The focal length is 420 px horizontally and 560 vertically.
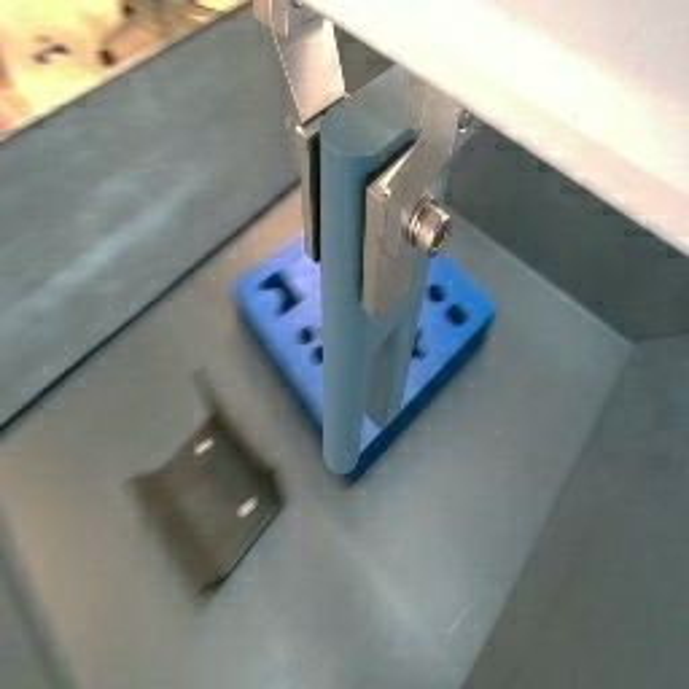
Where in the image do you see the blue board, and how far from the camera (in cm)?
[445,329], 48.2 cm

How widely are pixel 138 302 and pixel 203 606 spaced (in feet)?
1.014

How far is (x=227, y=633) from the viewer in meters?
0.392

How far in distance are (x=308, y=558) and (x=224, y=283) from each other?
0.305 metres

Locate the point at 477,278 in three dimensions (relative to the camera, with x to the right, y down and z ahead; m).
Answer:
(0.197, -0.069, 0.584)

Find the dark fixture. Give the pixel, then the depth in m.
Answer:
(211, 485), 0.448 m

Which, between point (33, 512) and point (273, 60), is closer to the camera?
point (33, 512)

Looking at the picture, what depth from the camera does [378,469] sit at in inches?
18.18

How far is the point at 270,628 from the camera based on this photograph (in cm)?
39.3

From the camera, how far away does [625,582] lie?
0.338 metres

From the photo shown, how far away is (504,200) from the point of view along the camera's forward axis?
583mm

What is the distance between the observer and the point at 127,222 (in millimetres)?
552

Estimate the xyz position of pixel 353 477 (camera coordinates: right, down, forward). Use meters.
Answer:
(0.019, 0.107, 0.449)

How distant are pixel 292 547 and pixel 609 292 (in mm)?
454

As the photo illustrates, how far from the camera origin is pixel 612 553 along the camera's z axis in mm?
362

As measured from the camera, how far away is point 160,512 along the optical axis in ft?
1.353

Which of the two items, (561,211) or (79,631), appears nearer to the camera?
(79,631)

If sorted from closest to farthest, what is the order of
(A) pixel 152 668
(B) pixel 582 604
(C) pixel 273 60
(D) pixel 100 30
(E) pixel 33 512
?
(B) pixel 582 604
(A) pixel 152 668
(E) pixel 33 512
(C) pixel 273 60
(D) pixel 100 30

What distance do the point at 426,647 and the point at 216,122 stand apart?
570 mm
